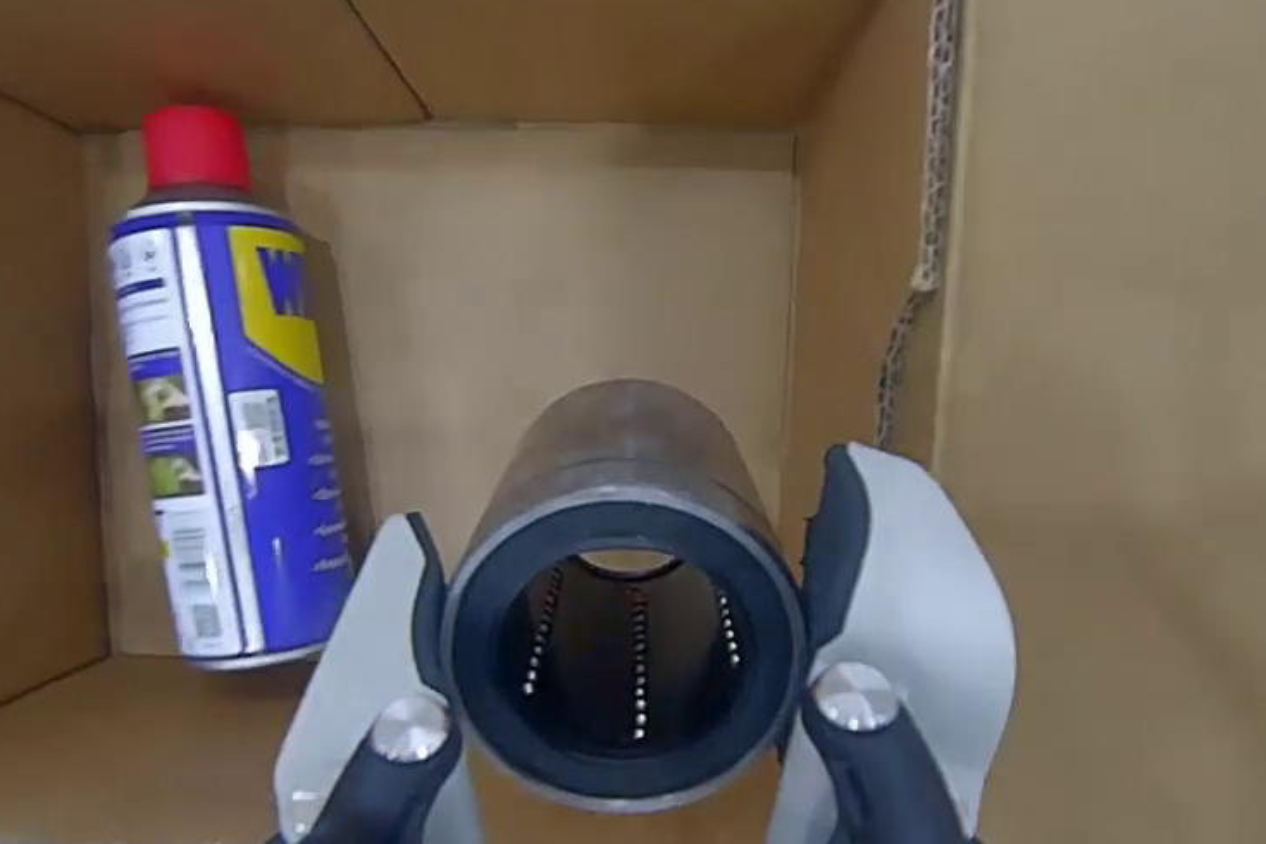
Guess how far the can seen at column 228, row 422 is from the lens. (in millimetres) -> 272 millimetres
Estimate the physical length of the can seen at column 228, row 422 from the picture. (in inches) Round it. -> 8 inches
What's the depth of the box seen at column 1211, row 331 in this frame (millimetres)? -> 139 millimetres
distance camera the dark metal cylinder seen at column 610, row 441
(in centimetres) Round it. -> 12 centimetres
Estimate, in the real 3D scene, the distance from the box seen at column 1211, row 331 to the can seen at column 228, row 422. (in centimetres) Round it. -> 27 centimetres
